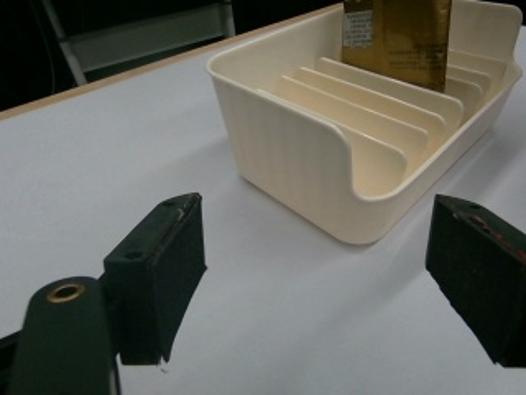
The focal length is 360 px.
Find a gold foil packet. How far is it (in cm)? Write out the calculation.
Location: (395, 28)
Opposite edges: (343, 38), (446, 46)
Apparent size = sqrt((446 - 343)**2 + (46 - 38)**2) = 103 px
Real size ~ 9.2 cm
Depth = focal length * real size / apparent size = 360 * 9.2 / 103 = 32.2 cm
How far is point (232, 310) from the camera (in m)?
0.203
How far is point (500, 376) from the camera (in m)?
0.170
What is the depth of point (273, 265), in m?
0.225
